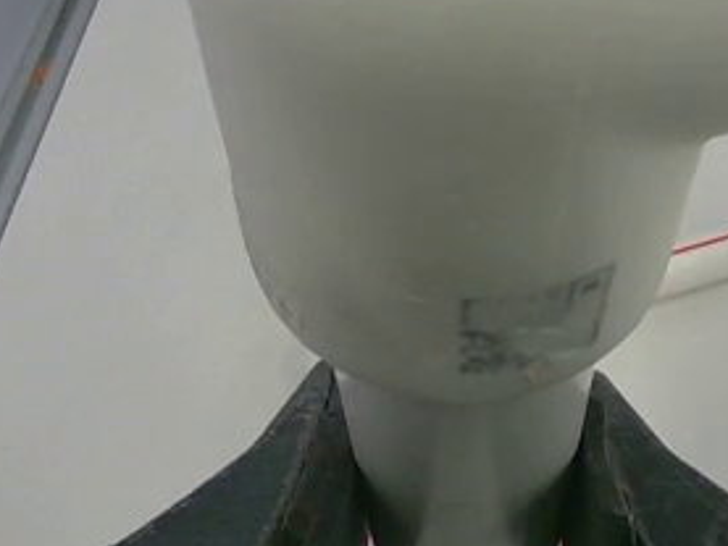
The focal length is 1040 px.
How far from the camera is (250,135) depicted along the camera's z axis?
0.263 ft

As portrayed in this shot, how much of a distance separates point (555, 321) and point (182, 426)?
1.295 ft

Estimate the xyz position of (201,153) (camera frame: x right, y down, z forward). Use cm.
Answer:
(-8.4, -6.3, 55.3)

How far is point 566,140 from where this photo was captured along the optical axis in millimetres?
69

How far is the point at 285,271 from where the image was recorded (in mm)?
89

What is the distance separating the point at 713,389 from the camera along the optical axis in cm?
44.2

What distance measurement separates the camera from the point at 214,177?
543 millimetres

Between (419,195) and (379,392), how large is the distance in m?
0.034

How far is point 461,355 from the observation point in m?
0.089

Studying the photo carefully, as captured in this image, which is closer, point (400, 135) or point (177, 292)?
point (400, 135)

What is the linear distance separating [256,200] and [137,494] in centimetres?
38.4

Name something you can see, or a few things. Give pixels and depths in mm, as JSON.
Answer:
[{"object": "white pipe", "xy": [463, 523], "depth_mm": 120}]

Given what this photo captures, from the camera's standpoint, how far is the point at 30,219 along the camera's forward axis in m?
0.540

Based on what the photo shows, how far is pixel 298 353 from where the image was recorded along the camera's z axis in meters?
0.478

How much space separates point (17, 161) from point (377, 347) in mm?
532

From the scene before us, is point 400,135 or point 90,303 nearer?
point 400,135

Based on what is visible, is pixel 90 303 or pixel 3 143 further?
pixel 3 143

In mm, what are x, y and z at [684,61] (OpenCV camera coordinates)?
(21, -14, 64)
